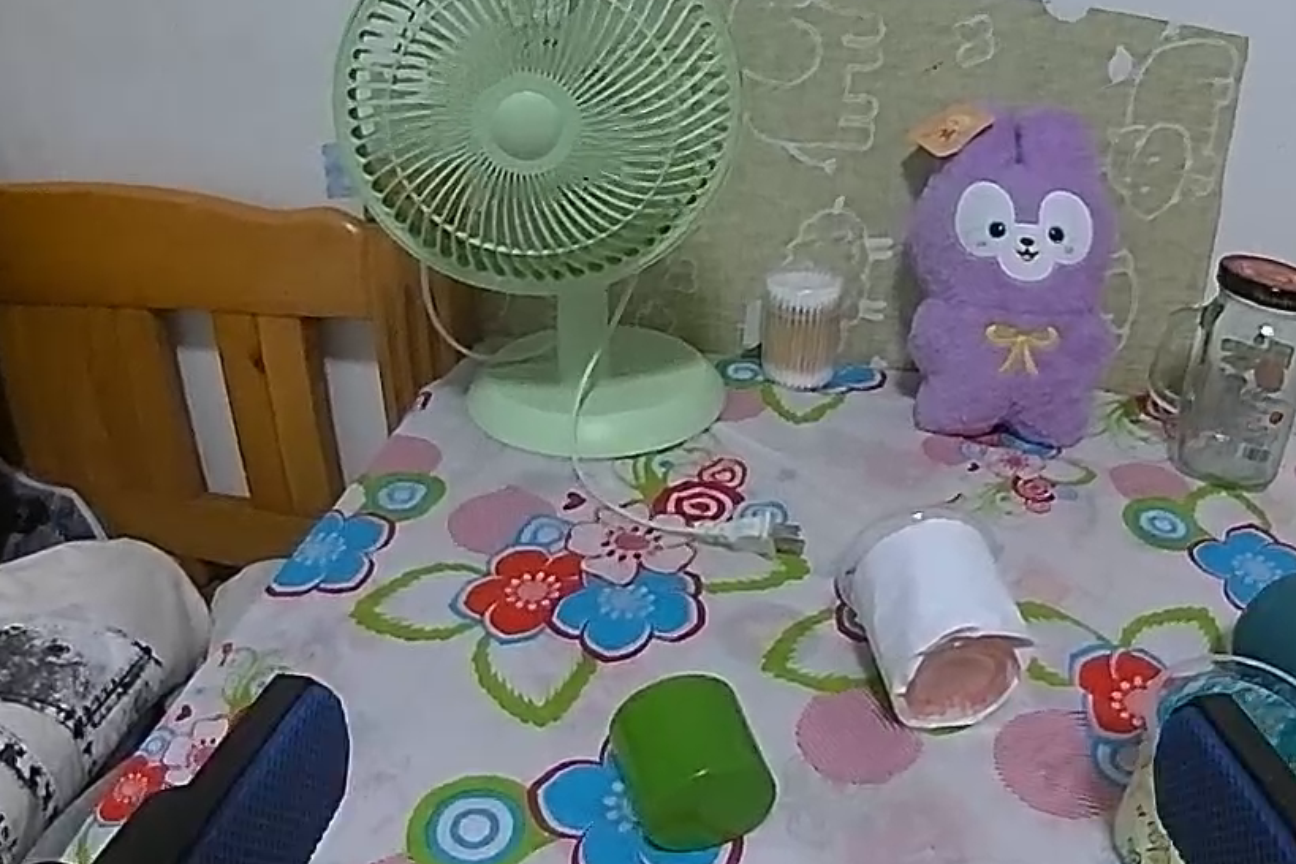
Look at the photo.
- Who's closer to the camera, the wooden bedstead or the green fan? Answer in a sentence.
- Between the wooden bedstead and the green fan, the one closer to the camera is the green fan.
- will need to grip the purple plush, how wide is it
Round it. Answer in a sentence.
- The real width of the purple plush is roughly 12 cm.
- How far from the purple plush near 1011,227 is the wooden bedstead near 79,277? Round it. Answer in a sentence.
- The distance separating the wooden bedstead near 79,277 and the purple plush near 1011,227 is roughly 78 cm.
